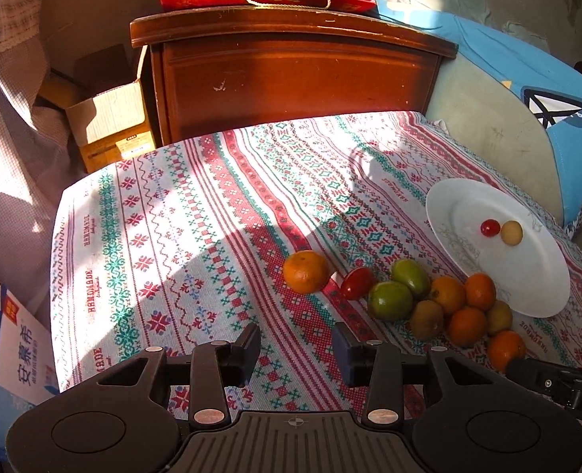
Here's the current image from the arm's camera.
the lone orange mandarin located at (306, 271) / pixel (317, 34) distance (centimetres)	29.3
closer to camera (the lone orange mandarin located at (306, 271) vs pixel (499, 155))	lone orange mandarin located at (306, 271)
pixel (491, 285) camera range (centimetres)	18.6
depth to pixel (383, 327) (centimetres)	19.3
